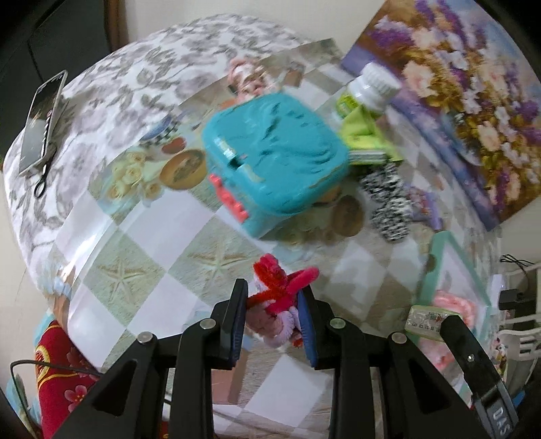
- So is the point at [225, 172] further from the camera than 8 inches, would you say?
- no
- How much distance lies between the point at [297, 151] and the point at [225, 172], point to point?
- 1.6 inches or so.
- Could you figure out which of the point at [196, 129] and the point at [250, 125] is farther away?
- It's the point at [196, 129].
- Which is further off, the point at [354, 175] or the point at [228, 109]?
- The point at [354, 175] is the more distant one.
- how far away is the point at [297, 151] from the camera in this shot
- The point at [297, 151] sits about 4.3 inches away.
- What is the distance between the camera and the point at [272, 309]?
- Somewhere near 4.2 inches.
